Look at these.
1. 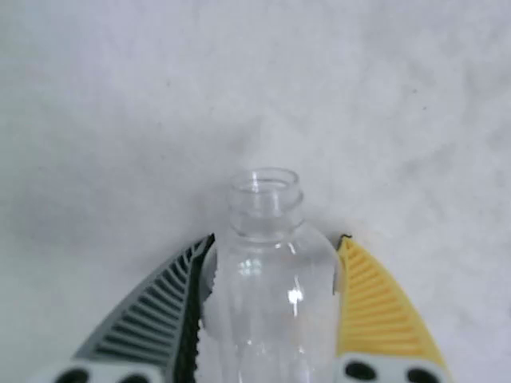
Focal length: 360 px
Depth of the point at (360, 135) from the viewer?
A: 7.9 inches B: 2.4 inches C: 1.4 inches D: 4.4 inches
D
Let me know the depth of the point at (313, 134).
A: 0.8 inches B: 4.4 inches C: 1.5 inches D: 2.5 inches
B
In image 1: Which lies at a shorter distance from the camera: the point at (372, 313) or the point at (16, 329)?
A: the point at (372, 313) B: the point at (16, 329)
A
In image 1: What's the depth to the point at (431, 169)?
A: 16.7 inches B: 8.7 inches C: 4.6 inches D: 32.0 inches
C
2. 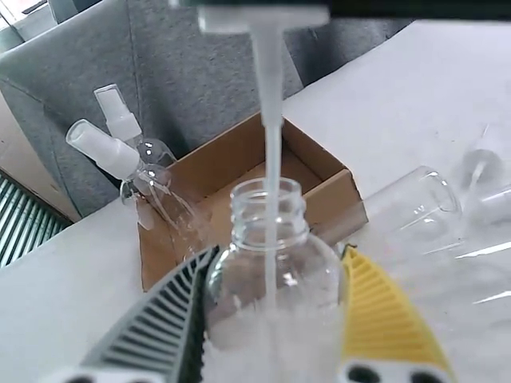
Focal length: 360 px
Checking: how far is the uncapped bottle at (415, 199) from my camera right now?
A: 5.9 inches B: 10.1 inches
B
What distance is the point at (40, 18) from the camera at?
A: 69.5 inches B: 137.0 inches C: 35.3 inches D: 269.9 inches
A
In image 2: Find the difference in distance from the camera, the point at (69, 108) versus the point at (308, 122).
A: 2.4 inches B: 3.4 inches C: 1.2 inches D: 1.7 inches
A
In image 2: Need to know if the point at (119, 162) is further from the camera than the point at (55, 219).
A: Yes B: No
B
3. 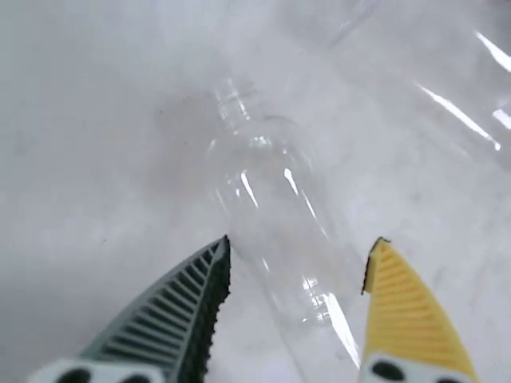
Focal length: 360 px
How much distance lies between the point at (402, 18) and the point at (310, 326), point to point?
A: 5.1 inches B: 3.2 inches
A
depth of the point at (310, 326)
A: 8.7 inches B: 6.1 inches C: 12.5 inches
B
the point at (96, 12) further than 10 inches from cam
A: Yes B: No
B
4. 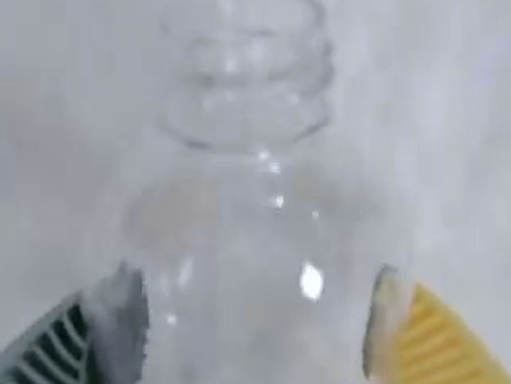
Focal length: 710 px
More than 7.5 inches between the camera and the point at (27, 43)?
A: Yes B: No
B
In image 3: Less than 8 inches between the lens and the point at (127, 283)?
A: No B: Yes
B
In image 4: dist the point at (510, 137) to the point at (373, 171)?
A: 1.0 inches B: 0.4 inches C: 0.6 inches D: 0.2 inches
A
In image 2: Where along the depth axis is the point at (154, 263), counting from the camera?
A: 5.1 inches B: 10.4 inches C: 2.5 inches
B
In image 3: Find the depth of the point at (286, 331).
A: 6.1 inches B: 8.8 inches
A
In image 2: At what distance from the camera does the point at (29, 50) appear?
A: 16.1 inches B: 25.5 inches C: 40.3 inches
A
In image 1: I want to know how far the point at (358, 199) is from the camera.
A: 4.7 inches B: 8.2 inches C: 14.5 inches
A
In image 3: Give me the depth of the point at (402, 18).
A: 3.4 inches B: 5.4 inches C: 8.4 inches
B
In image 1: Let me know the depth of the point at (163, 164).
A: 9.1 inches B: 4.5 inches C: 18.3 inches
B
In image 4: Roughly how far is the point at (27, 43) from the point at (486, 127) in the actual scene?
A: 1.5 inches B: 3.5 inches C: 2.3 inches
B
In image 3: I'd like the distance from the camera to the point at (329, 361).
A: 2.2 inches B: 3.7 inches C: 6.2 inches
C
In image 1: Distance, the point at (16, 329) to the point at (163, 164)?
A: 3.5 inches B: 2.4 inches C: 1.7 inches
A
